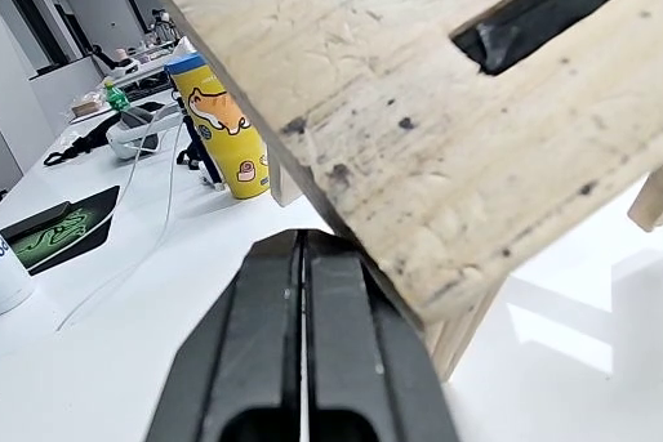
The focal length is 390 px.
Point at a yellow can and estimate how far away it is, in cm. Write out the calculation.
Position in the image: (219, 129)
Opposite edges: (187, 57), (260, 194)
Apparent span = √((260 − 187)² + (194 − 57)²) = 155 px
Actual span ≈ 20.5 cm
Distance = focal length × actual span ÷ apparent span = 390 × 20.5 ÷ 155 = 51.6 cm
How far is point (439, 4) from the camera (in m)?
0.086
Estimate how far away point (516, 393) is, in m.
0.228
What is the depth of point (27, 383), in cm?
37.7
